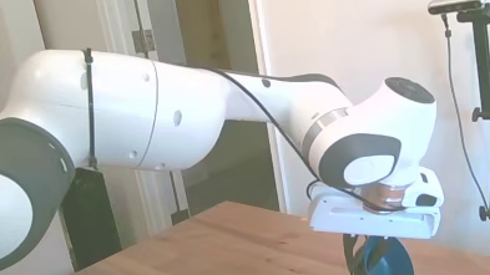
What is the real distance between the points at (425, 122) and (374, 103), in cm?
7.0
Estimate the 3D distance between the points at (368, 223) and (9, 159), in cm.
50.6
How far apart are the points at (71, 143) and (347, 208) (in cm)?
41.5
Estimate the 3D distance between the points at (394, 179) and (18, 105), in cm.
44.5
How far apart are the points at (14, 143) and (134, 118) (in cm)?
9.8
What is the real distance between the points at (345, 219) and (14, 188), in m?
0.476
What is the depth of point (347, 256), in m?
0.785
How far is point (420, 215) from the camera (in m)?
0.728
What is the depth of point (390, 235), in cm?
74.9
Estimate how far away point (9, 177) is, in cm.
34.3
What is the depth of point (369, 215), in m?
0.725
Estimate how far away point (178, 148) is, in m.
0.464
